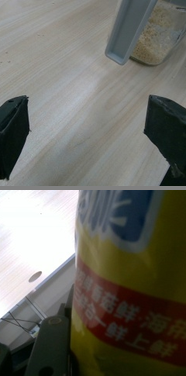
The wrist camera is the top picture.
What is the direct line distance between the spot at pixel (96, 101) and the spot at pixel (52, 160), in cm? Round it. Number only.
6

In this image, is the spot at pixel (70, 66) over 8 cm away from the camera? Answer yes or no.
yes

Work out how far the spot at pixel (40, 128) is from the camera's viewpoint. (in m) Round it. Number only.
0.13

